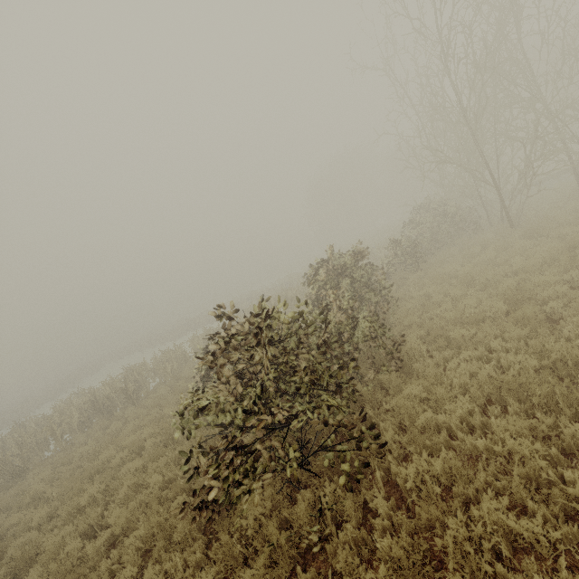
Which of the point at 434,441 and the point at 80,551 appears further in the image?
the point at 80,551

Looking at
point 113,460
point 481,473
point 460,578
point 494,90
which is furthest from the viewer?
point 494,90

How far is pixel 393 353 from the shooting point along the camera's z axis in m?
7.40

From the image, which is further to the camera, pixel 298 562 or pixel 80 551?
pixel 80 551

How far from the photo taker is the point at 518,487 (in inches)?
146

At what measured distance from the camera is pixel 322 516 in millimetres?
4668

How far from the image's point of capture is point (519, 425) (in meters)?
4.28

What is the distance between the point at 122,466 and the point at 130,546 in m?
4.57

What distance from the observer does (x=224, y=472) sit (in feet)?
13.9

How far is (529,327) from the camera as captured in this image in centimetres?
653

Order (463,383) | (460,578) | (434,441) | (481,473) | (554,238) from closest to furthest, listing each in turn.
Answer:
1. (460,578)
2. (481,473)
3. (434,441)
4. (463,383)
5. (554,238)

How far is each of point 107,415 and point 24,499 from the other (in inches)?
241

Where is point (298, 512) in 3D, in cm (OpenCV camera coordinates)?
(15, 345, 448)

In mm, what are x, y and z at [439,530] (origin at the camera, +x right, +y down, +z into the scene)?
(1755, 2825, 3393)

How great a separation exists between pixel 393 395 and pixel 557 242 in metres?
9.31

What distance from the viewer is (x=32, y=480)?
428 inches

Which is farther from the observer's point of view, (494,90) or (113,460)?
(494,90)

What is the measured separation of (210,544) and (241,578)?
1698 millimetres

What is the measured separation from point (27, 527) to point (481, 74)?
2356cm

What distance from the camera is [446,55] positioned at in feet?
45.0

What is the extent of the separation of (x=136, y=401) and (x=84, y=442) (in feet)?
9.13

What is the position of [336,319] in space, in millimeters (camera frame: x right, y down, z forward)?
(1211, 772, 7379)

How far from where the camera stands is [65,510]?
7691 millimetres
